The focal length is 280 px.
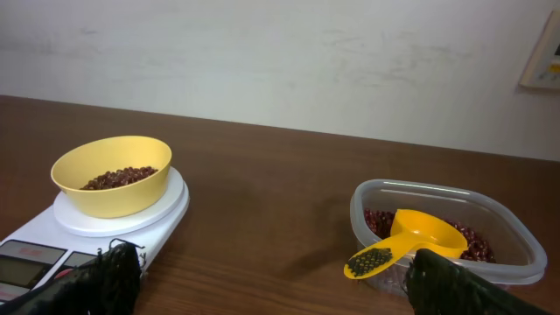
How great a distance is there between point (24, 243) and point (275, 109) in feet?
1.51

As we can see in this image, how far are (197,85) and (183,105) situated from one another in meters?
0.06

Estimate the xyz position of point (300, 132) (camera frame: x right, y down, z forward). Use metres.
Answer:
(0.050, -0.054, 0.621)

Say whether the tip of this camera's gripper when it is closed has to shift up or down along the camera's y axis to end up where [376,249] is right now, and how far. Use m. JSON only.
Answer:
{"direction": "down", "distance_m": 0.038}

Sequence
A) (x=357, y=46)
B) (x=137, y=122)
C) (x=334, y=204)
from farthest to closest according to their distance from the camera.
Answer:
1. (x=137, y=122)
2. (x=357, y=46)
3. (x=334, y=204)

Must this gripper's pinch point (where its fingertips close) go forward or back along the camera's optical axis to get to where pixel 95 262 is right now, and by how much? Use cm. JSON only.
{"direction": "back", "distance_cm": 1.9}

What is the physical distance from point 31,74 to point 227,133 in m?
0.54

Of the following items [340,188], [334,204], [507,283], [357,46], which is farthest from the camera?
[357,46]

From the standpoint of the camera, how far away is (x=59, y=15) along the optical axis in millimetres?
609

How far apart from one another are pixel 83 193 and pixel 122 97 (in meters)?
0.48

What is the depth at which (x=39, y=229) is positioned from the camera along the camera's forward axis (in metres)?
0.30

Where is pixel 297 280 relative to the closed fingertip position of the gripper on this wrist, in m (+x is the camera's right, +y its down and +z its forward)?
(0.020, 0.092, 0.197)

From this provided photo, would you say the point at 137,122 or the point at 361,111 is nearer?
the point at 361,111

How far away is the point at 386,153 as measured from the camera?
0.55 meters

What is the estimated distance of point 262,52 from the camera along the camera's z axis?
569mm

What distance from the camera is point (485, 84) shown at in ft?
1.71

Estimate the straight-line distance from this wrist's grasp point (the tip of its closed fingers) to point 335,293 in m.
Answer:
0.22

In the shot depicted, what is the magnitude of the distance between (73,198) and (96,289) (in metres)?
0.25

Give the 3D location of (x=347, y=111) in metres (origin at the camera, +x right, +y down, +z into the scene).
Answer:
(0.147, -0.095, 0.592)

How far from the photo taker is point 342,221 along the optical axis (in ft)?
1.23

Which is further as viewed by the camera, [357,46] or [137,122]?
[137,122]

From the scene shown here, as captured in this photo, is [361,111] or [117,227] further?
[361,111]

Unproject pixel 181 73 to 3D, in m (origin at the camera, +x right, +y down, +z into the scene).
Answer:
(-0.210, -0.183, 0.621)

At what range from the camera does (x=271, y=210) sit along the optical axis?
0.39 meters

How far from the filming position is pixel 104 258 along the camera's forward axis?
0.258 ft

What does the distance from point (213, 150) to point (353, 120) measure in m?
0.30

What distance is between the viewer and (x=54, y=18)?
616 mm
